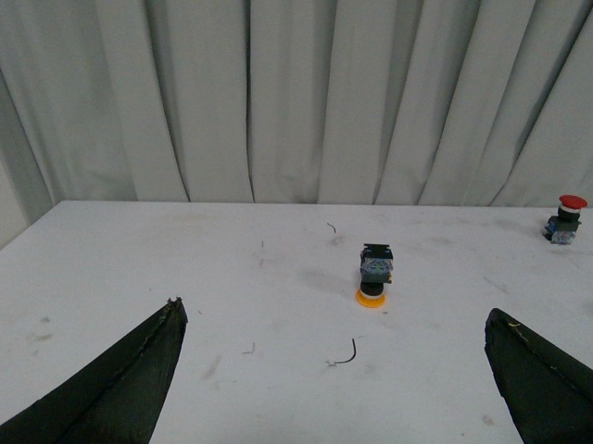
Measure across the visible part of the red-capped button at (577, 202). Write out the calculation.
Physical size ≈ 3.7 cm
Edges: (561, 202), (586, 202)
Apparent size = 586 − 561 = 25 px
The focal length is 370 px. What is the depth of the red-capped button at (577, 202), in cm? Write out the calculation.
Distance = focal length × physical size / apparent size = 370 × 3.7 / 25 = 54.8 cm
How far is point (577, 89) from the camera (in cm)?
56.2
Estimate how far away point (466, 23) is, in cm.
52.8
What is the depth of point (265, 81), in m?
0.559
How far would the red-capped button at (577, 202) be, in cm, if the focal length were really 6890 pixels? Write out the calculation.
Distance = focal length × physical size / apparent size = 6890 × 3.7 / 25 = 1019.7 cm
